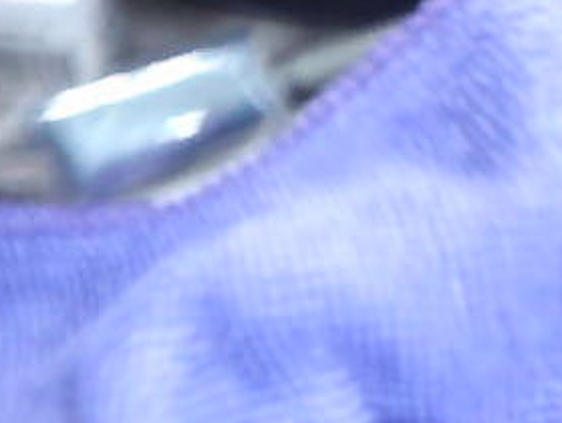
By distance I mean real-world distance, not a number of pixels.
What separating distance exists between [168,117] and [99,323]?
0.036 meters

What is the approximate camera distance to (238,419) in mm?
112

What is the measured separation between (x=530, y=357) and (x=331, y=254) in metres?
0.030

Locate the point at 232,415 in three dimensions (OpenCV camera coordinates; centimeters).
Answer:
(-0.6, 2.5, 11.2)

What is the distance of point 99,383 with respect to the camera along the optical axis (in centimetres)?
11.4

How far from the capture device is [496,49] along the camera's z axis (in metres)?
0.122

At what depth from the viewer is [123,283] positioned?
125mm

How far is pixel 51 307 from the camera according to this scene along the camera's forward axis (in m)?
0.126

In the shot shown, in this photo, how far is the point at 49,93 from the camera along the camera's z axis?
0.144m

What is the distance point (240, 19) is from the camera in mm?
149

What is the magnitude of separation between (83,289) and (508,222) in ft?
0.189

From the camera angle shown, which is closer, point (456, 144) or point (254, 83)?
point (456, 144)

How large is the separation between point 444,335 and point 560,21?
0.046 meters

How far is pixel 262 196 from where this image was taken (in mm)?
128

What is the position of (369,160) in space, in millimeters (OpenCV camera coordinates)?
(12, -7, 127)

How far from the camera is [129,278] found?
0.411 feet

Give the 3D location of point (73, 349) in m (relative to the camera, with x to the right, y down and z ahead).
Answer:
(-0.026, 0.018, 0.120)

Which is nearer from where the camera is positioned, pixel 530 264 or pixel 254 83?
pixel 530 264

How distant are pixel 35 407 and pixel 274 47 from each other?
6.8 centimetres

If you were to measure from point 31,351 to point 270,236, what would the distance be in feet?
0.112
